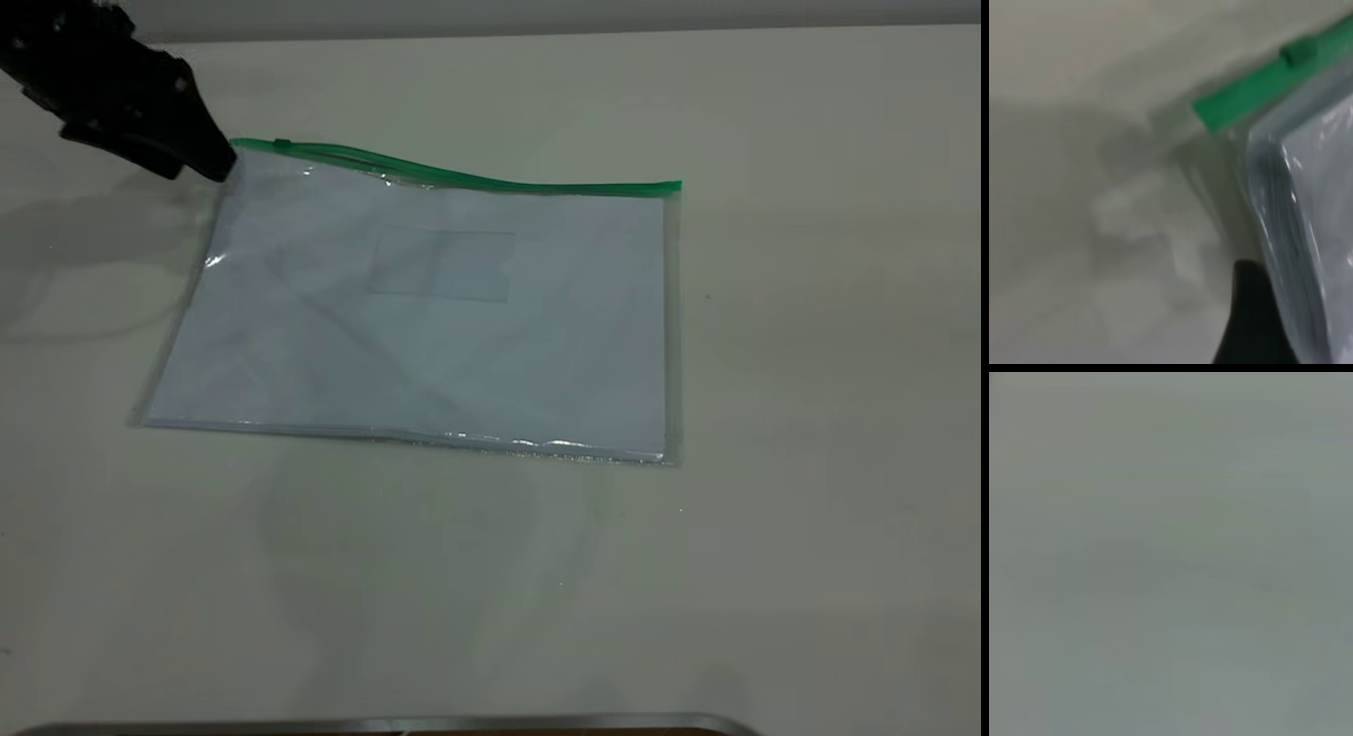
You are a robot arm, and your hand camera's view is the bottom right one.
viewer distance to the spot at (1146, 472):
55 cm
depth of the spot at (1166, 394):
57 cm
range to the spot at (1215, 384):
57 cm
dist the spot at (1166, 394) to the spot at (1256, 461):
6 cm
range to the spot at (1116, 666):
50 cm
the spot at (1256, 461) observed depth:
55 cm
